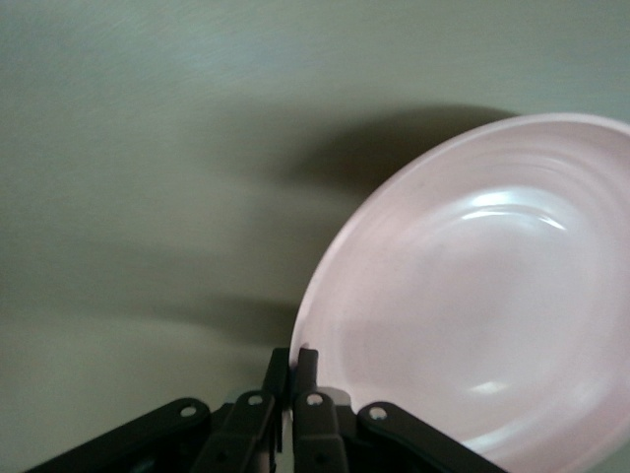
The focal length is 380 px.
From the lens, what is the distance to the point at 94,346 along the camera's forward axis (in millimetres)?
194

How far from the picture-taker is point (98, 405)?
0.207 m

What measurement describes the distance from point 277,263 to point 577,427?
171mm

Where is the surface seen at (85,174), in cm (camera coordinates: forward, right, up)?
(16.3, -10.1, 2.8)

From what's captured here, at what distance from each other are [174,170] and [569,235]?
6.96 inches

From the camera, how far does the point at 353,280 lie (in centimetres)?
16.3

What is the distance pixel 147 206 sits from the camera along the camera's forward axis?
168mm

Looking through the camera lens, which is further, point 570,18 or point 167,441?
point 570,18

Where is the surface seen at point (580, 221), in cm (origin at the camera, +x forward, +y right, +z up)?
(16.6, 11.5, 0.9)

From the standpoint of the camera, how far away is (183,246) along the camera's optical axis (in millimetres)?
175

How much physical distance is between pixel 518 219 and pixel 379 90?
0.267 feet

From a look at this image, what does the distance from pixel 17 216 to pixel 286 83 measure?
134 millimetres

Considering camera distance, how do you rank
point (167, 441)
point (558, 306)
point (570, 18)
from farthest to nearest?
1. point (558, 306)
2. point (570, 18)
3. point (167, 441)

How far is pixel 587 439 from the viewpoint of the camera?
0.616 feet

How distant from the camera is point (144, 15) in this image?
0.467 ft

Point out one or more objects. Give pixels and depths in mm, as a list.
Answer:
- pink plate [482,295]: 179 mm

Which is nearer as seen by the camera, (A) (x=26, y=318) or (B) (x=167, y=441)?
(B) (x=167, y=441)

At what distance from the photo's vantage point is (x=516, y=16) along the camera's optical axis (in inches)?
5.67
